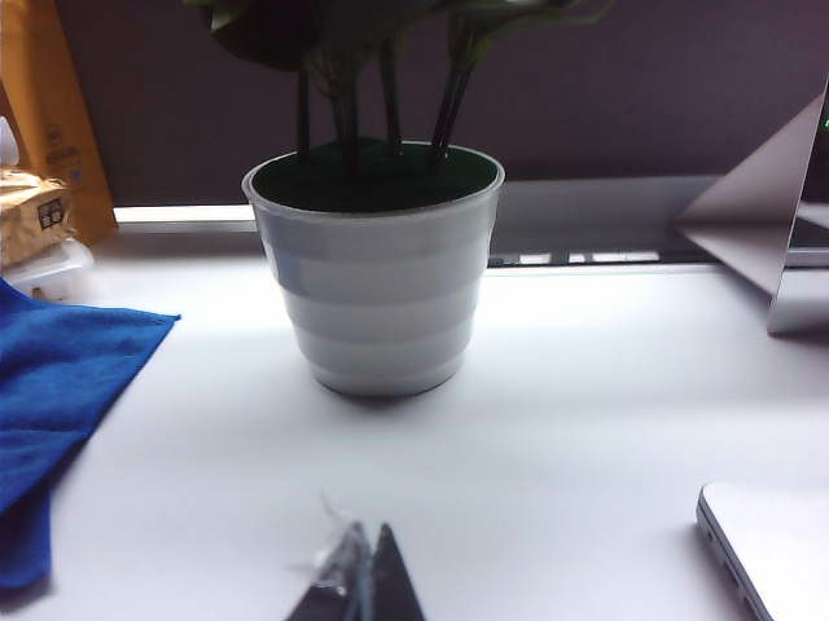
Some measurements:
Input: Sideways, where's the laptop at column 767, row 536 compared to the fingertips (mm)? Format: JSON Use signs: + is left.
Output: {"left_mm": -156}
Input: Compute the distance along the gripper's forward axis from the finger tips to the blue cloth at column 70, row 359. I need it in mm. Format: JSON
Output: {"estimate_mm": 293}
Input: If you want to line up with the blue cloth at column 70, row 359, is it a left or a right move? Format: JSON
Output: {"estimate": "left"}
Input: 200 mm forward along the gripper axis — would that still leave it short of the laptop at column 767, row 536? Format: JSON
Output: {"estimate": false}
